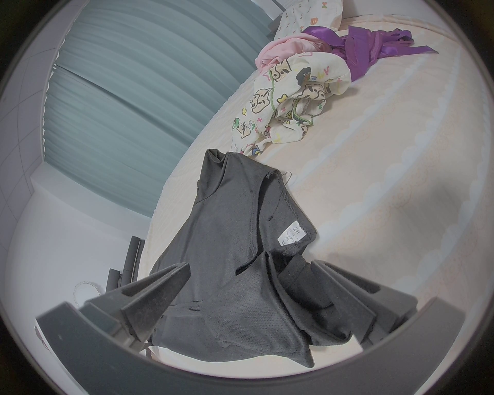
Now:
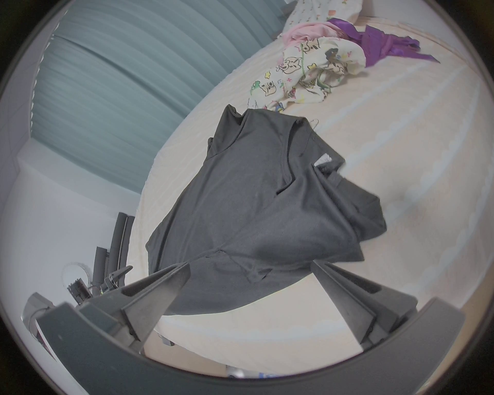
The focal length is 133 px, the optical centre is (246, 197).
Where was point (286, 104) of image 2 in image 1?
[263, 146]
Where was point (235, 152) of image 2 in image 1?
[216, 202]
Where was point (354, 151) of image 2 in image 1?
[332, 218]
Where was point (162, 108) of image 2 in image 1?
[167, 137]
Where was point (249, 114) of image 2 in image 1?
[228, 158]
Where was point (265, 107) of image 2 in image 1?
[241, 152]
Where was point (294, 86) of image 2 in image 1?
[268, 125]
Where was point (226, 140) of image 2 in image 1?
[211, 185]
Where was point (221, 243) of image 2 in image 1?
[201, 299]
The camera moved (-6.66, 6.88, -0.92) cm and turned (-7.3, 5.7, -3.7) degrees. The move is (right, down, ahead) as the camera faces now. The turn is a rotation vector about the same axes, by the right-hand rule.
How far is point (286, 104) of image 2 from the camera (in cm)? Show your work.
In image 1: (263, 146)
Lens distortion: too large to triangulate
Depth by eye ≈ 23.4 cm
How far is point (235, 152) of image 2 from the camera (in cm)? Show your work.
In image 1: (216, 202)
Lens distortion: small
With the camera's turn undone = (216, 202) rotated by (7.3, -5.7, 3.7) degrees = (202, 182)
Parallax in x = 202 − 235 = -33 px
Pixels from centre = 202 − 246 = -44 px
Depth = (focal length × move right − pixels from centre × move ahead) ÷ parallax = (133 × (-6.66) − (-44) × (-0.92)) ÷ (-33) = (-885.78 − 40.48) ÷ (-33) = -926.26 ÷ (-33) = 28.1 cm
